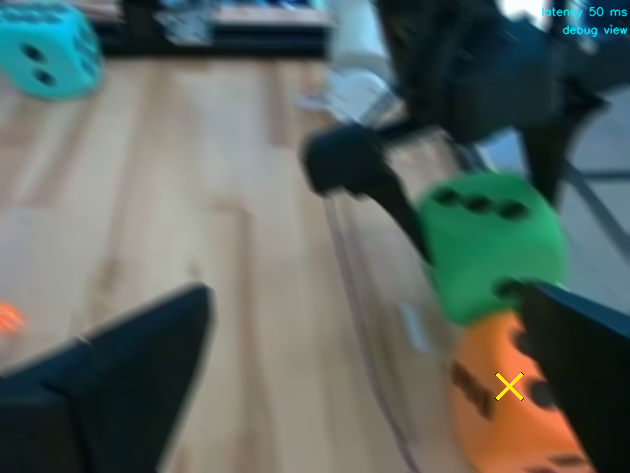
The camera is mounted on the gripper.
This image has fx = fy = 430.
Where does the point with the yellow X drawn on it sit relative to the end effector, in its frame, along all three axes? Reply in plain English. 81 mm right, 98 mm down and 85 mm forward in the gripper frame.
